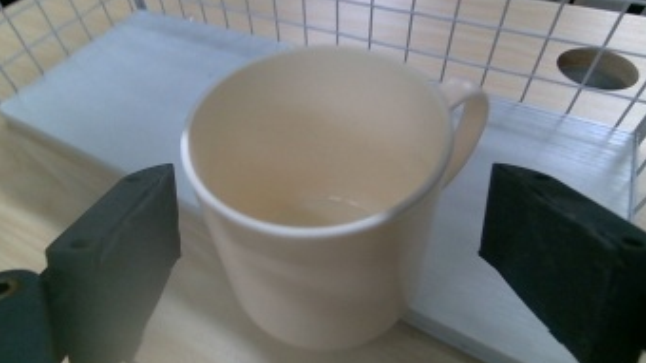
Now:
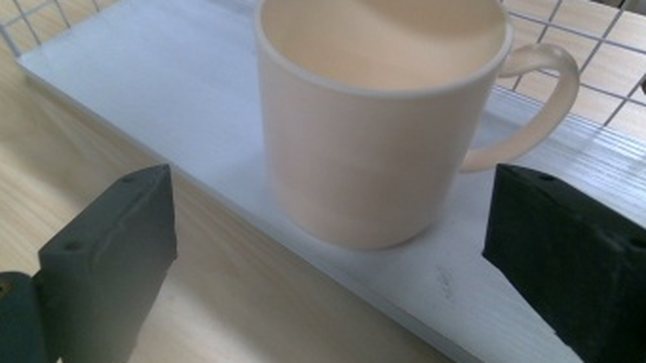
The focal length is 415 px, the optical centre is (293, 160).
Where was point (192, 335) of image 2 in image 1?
[170, 325]
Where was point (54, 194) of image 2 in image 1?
[39, 222]
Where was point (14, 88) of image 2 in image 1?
out of view
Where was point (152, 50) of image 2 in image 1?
[119, 84]
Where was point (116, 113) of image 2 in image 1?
[90, 143]
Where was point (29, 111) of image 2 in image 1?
[12, 152]
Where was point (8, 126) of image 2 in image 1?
out of view
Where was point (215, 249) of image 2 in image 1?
[186, 251]
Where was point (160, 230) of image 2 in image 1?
on the gripper
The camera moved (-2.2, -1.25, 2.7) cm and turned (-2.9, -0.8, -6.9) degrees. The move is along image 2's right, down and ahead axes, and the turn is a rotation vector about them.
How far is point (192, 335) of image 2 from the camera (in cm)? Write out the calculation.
In image 1: (170, 325)
Lens distortion: small
Without the rotation = (170, 325) rotated by (2.9, 0.8, 6.9) degrees = (161, 285)
Disparity in y = 285 - 335 = -50 px
Pixels from centre = 285 - 160 = 125 px
Depth = (focal length · move down - pixels from centre · move ahead) / disparity = (415 · (-1.25) - 125 · 2.7) / (-50) = (-518.75 - 337.5) / (-50) = -856.25 / (-50) = 17.1 cm
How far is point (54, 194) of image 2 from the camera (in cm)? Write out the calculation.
In image 1: (39, 222)
Lens distortion: small
Without the rotation = (39, 222) rotated by (2.9, 0.8, 6.9) degrees = (44, 170)
Disparity in y = 170 - 194 = -24 px
Pixels from centre = 170 - 160 = 10 px
Depth = (focal length · move down - pixels from centre · move ahead) / disparity = (415 · (-1.25) - 10 · 2.7) / (-24) = (-518.75 - 27) / (-24) = -545.75 / (-24) = 22.7 cm
